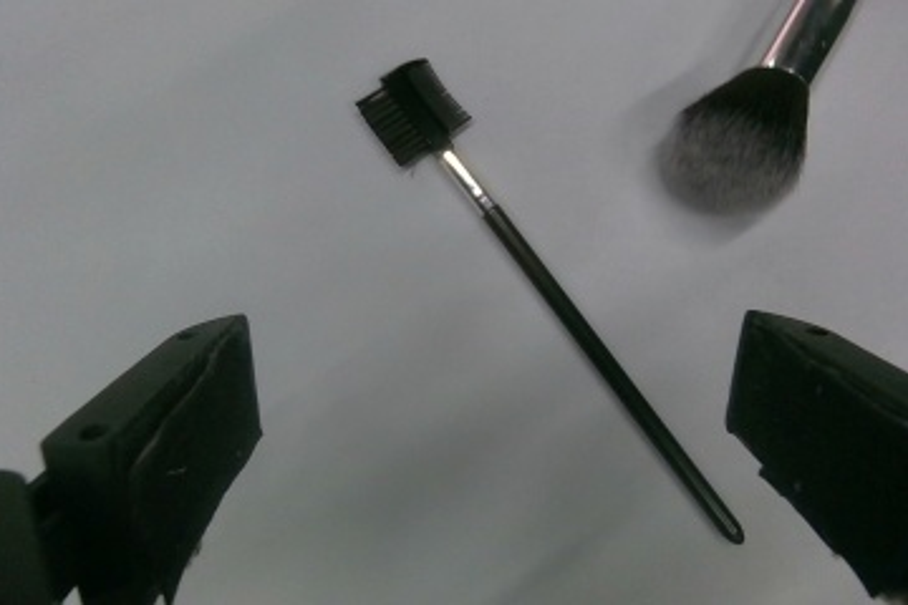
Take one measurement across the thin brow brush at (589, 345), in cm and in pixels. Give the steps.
Real size ~ 16.5 cm
Endpoints: (384, 76), (740, 543)
Size in the image = sqrt((740 - 384)**2 + (543 - 76)**2) = 587 px
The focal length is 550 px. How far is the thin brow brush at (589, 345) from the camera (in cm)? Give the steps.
Depth = focal length * real size / size in the image = 550 * 16.5 / 587 = 15.5 cm
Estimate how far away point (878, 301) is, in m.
0.16
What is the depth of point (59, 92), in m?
0.15
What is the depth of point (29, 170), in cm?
15.3
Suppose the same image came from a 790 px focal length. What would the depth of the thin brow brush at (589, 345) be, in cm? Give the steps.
Depth = focal length * real size / size in the image = 790 * 16.5 / 587 = 22.2 cm
